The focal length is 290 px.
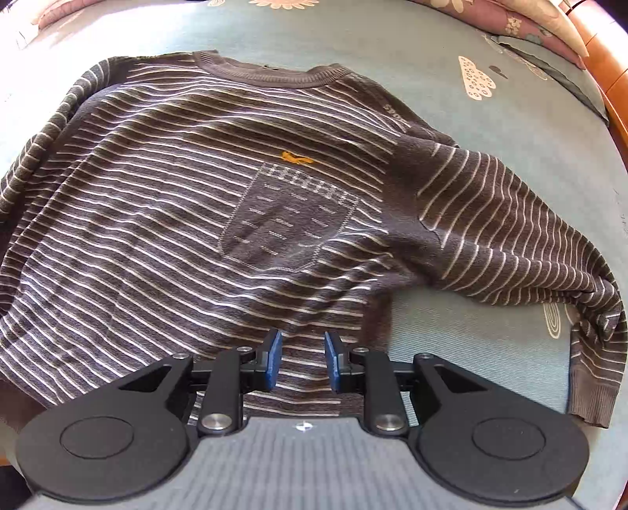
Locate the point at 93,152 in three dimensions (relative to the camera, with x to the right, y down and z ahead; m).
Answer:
(-0.232, -0.130, 0.241)

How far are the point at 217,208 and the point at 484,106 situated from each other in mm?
384

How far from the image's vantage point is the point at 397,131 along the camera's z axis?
0.831 ft

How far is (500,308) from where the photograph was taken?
8.69 inches

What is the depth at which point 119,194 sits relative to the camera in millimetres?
241

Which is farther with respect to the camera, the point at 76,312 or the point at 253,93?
the point at 253,93

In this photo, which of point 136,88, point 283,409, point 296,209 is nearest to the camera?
point 283,409

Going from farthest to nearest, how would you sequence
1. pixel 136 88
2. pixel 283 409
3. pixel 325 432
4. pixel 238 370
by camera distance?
pixel 136 88 > pixel 283 409 > pixel 238 370 > pixel 325 432

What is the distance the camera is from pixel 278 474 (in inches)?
1.76

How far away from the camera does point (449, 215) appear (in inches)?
9.72

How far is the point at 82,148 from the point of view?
0.245 metres

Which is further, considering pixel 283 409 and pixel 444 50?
pixel 444 50

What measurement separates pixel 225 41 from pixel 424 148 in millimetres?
332

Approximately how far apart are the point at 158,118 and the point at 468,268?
336 millimetres

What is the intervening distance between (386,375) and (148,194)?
0.257 metres

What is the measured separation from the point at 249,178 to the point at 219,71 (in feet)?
0.577

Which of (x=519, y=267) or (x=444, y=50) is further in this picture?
(x=444, y=50)

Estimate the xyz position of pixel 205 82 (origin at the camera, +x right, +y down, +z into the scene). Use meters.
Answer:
(-0.113, -0.216, 0.275)

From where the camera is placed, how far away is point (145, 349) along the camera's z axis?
0.642 feet

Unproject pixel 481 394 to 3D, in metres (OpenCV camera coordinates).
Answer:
(0.047, 0.033, 0.062)

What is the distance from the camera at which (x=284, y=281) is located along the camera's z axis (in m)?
0.201

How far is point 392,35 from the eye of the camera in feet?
1.161

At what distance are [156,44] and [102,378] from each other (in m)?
0.476
